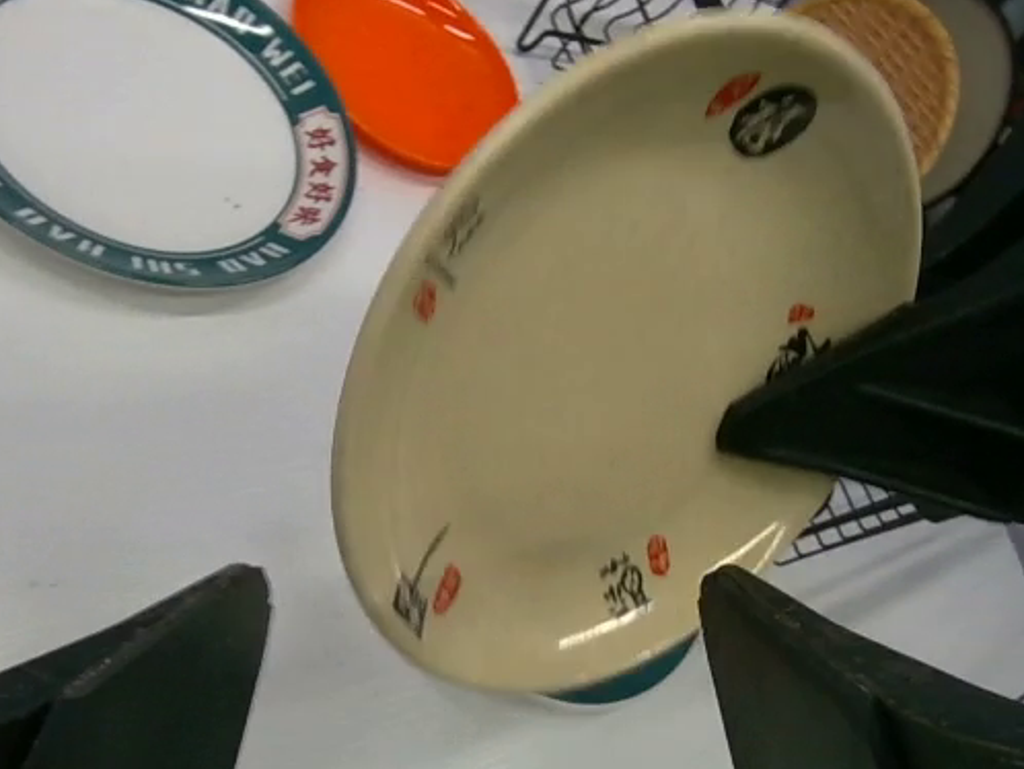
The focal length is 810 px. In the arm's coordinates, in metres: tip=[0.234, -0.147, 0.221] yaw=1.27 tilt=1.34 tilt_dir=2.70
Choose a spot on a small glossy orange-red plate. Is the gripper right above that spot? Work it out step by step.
Small glossy orange-red plate: at (420, 77)
Spot straight below the gripper: (437, 601)
Offset right in the picture ≈ 0.063 m (measured in the arm's xy plane; from this camera angle, the point appears left of the landing spot)
Offset up in the picture ≈ 0.385 m
Picture right, in the arm's axes = (cos(yaw), sin(yaw)) = (cos(1.27), sin(1.27)) = (0.296, 0.955)
Picture up, in the arm's axes = (-sin(yaw), cos(yaw)) = (-0.955, 0.296)
Move = offset right * picture right + offset up * picture up = 0.063 * (0.296, 0.955) + 0.385 * (-0.955, 0.296) = (-0.349, 0.174) m
Target = tip + move = (0.234, -0.147) + (-0.349, 0.174) = (-0.115, 0.027) m
Distance to move = sqrt((-0.349)^2 + 0.174^2) = 0.390 m
Lined up (within 0.02 m)? 0.390 >= 0.02, so no
